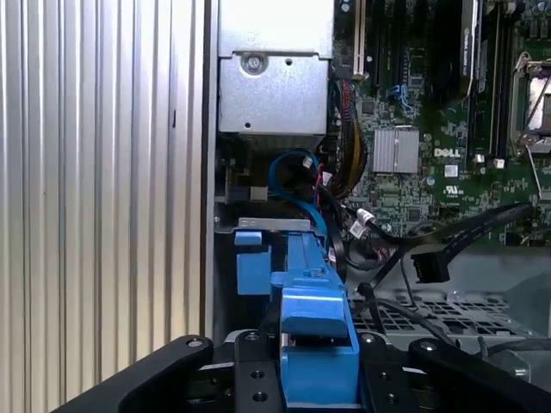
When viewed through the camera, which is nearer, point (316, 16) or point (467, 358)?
point (467, 358)

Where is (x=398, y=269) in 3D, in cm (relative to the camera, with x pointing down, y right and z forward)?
(6.2, 12.8, 35.5)

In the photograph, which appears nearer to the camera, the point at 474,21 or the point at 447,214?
the point at 474,21

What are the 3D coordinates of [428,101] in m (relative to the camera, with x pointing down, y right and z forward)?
(-0.107, 0.150, 0.334)

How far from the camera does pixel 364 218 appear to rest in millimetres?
257

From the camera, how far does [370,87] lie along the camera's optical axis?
1.094 feet

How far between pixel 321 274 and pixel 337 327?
0.038 meters

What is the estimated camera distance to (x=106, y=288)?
36.9cm

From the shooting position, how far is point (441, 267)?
5.92 inches

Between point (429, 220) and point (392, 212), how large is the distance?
39mm

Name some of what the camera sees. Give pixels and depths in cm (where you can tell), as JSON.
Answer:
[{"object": "blue carrier", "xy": [313, 298], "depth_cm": 11.3}, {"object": "connector", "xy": [428, 265], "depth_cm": 15.6}, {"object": "blue wire", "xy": [273, 176]}]

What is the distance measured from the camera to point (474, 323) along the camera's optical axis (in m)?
0.293

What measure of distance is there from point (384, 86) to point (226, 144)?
0.197 meters

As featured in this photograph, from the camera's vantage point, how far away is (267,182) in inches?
10.70

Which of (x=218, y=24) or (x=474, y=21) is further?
(x=474, y=21)

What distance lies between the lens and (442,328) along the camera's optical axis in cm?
28.4

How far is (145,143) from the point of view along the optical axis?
14.29 inches

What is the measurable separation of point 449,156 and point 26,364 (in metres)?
0.506
